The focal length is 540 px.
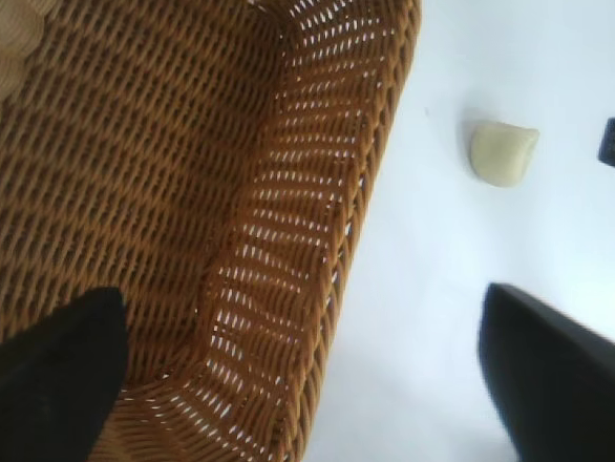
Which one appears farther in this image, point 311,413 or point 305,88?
point 305,88

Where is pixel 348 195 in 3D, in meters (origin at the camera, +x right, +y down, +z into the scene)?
(0.020, -0.017, 0.259)

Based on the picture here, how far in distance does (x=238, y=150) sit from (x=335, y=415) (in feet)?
0.664

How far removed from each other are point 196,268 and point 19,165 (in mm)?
103

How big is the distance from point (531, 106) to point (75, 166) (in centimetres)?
44.2

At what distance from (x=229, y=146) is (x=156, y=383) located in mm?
137

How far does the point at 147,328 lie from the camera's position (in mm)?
290

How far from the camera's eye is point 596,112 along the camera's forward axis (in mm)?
615

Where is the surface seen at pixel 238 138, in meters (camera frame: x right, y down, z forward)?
(-0.041, -0.055, 0.321)

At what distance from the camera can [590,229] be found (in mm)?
610

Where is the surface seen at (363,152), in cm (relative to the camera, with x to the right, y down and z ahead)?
(2.7, -3.8, 26.2)

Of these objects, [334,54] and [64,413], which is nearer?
[64,413]

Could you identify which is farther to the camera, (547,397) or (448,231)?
(448,231)

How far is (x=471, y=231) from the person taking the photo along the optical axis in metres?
0.484

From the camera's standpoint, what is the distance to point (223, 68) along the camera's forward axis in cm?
31.2

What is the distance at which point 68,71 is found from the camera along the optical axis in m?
0.262

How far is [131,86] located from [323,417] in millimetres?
253

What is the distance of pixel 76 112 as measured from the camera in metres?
0.265

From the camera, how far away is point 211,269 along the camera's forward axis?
310 millimetres

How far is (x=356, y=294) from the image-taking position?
0.403m

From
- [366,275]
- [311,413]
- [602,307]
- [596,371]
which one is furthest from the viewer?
[602,307]

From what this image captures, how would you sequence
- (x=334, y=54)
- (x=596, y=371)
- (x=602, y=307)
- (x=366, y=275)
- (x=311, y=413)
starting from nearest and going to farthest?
1. (x=596, y=371)
2. (x=311, y=413)
3. (x=334, y=54)
4. (x=366, y=275)
5. (x=602, y=307)

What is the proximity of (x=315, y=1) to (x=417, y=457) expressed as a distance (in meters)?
0.352
